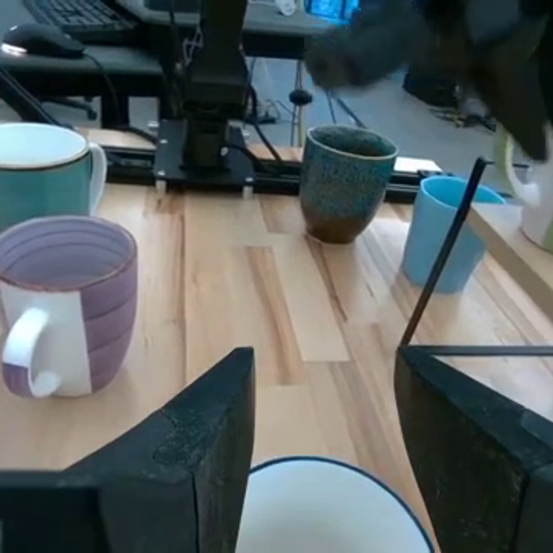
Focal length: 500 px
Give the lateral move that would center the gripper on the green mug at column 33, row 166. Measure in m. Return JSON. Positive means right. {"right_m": -0.190}
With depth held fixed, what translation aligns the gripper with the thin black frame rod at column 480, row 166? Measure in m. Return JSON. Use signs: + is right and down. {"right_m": 0.121, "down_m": -0.009}
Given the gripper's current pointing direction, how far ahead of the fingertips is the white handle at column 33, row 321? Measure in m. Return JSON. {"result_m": 0.152}
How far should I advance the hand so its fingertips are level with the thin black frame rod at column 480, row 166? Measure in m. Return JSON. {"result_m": 0.247}
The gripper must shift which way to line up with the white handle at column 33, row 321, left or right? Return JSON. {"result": "left"}
